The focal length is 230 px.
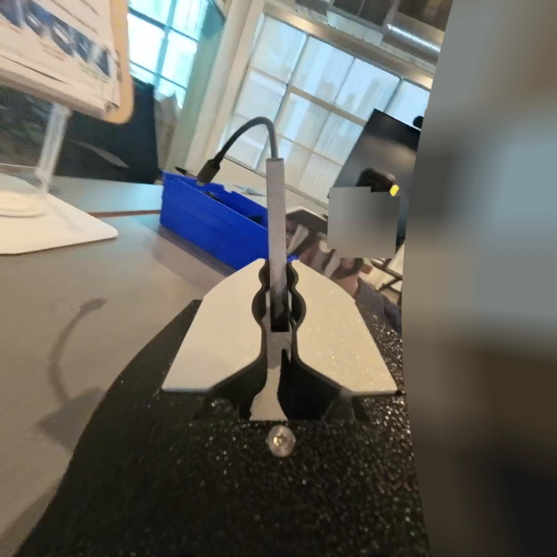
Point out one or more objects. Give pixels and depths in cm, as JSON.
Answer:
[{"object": "blue bin", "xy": [211, 223], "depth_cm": 43.9}, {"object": "slim grey USB hub", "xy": [276, 223], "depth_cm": 12.8}, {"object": "free black plug", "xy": [209, 171], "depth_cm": 20.1}]

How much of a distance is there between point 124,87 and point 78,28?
8.0 centimetres

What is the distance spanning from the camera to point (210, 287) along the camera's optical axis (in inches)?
14.17

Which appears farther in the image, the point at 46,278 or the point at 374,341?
the point at 46,278

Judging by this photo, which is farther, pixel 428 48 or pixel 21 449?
pixel 428 48

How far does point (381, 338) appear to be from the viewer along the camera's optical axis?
0.08 m

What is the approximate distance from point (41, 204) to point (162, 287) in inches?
8.71

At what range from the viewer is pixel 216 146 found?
4043 mm

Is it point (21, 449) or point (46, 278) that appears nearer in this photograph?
point (21, 449)

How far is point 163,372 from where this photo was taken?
0.221 ft

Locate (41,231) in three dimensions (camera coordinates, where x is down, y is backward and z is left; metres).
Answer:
(-0.060, -0.295, 0.299)

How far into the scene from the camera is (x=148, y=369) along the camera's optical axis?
0.224 feet

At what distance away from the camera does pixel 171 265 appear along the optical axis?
366mm

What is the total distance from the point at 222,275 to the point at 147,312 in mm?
163

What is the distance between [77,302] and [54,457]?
5.70 inches

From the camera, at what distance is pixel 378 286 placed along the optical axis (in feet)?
12.85

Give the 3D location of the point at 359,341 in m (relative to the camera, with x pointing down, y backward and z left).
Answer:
(0.021, -0.078, -0.027)

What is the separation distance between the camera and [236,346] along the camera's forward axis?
0.248 ft
